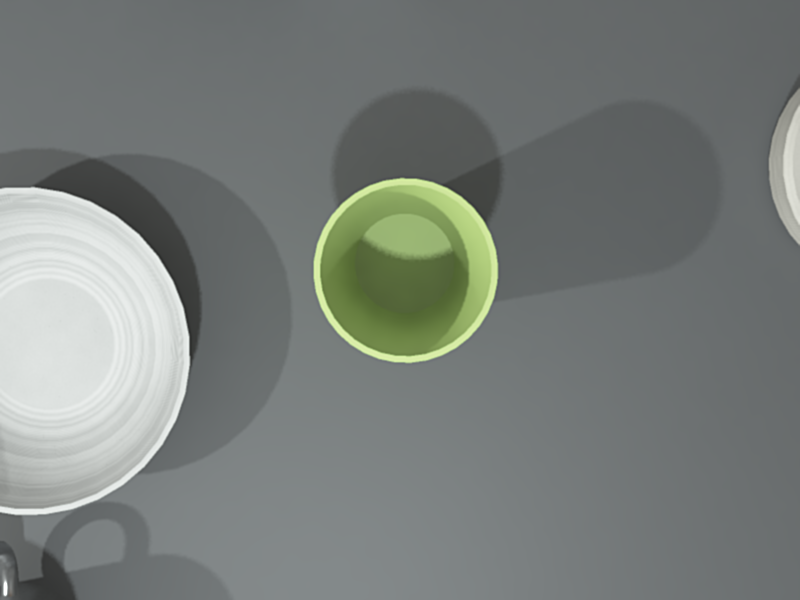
dist the cup at (405, 270) to the spot at (455, 238)?
It's about 4.2 centimetres.

Compute the norm of the vector from the spot at (442, 487) to the spot at (74, 434).
Just about 21.6 centimetres.

Tell me the distance from the viewpoint to the cup at (405, 270).
72.2 centimetres from the camera.

How far is the spot at (442, 487) from me, looking through this camera?
Depth: 73.4 centimetres.

Length of the straight line joining the spot at (477, 456) and the spot at (414, 300)?
Approximately 9.9 centimetres.

Tell me the distance from the camera to the spot at (74, 434).
Maybe 72.2 centimetres.

What's the depth of the spot at (62, 351) in this frame?
Looks like 72.5 centimetres.

Tell me the distance from the camera to the spot at (266, 6).
That's 71.6 centimetres.

